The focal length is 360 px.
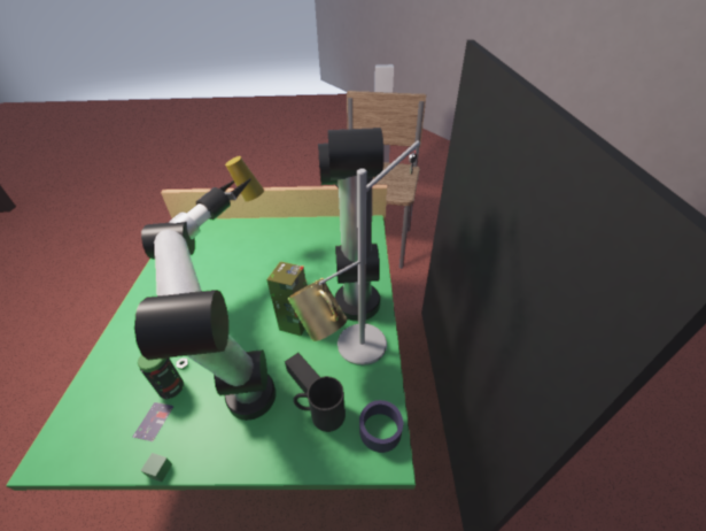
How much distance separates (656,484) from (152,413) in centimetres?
164.7

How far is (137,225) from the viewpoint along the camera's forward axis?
251.0cm

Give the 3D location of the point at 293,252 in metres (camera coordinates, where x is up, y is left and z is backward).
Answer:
(0.047, 0.216, -1.281)

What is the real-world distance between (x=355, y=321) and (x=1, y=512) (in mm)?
1423

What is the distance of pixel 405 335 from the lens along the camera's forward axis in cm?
176.3

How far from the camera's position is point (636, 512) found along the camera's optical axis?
3.948 feet

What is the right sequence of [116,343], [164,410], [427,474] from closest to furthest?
[164,410]
[116,343]
[427,474]

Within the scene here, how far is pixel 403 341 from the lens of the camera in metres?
1.733

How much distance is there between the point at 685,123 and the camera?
2.000 metres

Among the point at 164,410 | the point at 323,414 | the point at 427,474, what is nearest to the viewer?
the point at 323,414

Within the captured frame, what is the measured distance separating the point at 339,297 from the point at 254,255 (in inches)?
15.51

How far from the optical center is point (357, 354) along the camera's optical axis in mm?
937

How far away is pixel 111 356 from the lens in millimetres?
959

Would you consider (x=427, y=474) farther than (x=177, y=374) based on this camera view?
Yes

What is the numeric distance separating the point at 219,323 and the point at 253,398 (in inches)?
14.97

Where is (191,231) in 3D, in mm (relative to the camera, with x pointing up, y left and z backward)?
(86, 414, -909)

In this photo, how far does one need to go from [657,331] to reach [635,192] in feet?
0.540

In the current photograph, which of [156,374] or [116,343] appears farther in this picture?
[116,343]

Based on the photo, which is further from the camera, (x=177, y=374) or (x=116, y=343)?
(x=116, y=343)

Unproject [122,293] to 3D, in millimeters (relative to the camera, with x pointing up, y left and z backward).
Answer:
(-160, 1310, -2008)

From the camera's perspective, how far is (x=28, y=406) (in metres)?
1.509

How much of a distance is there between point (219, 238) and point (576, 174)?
116.3 cm

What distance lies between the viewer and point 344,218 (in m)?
0.857
